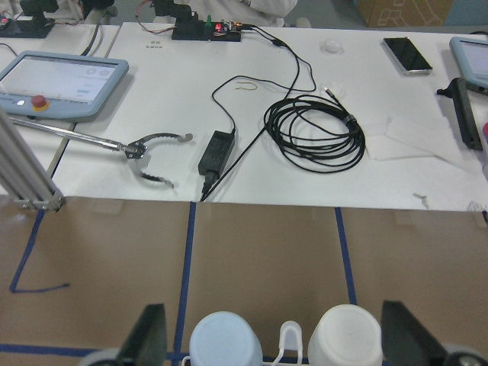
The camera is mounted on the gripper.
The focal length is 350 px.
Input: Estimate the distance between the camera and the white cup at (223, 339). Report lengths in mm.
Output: ~310 millimetres
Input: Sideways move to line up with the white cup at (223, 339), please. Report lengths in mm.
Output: Left by 32 millimetres
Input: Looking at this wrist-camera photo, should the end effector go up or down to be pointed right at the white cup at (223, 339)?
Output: Down
